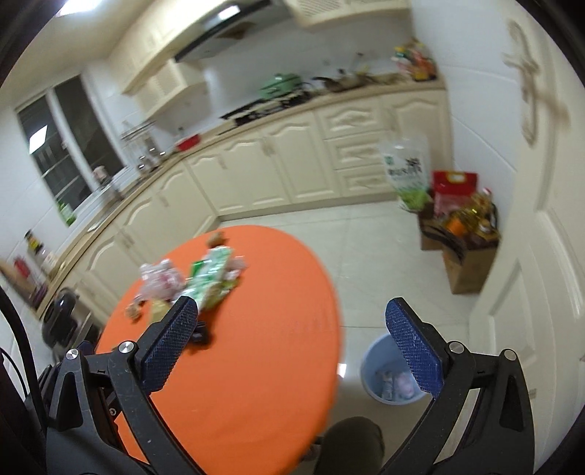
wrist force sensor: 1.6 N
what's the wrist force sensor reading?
1.6 N
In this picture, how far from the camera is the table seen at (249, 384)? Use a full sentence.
From the look of it, the table seen at (249, 384) is 221 millimeters from the camera.
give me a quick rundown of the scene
It's a kitchen with cabinets and a long counter running along the wall, with a sink and a stove. A table with assorted items on it stands in the middle, and a tub sits on the tiled floor beside it. More bags and a box of goods are over by the far wall.
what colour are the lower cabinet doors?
cream / off-white
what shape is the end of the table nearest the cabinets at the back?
The far end of the table is rounded.
